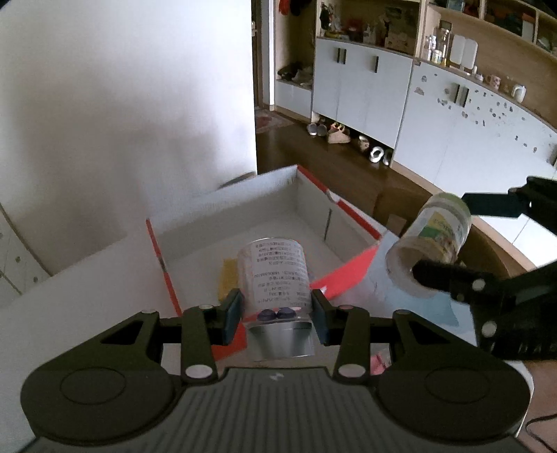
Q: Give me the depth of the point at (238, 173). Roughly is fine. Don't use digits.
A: One hundred forty-three centimetres
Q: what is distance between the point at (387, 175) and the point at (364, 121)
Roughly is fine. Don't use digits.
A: Fifty-two centimetres
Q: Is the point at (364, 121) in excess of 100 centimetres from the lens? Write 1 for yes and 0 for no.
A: 1
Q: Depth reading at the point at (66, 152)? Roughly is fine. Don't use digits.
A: Seventy-five centimetres
